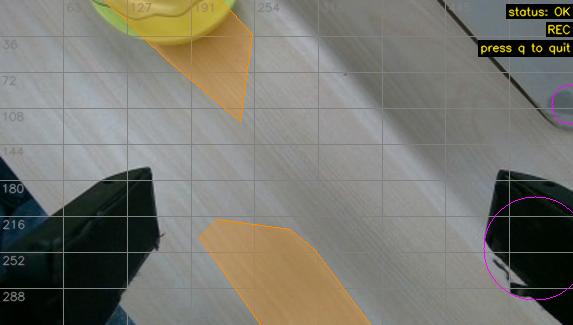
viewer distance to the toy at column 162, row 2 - 17.0 centimetres
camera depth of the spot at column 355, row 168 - 21.6 centimetres
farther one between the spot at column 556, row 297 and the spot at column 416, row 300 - The spot at column 416, row 300
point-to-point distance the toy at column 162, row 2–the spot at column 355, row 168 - 14.3 centimetres
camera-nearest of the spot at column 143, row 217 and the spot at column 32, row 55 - The spot at column 143, row 217
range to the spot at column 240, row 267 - 21.1 centimetres
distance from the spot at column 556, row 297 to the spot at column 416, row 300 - 15.4 centimetres
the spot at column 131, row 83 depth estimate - 21.9 centimetres
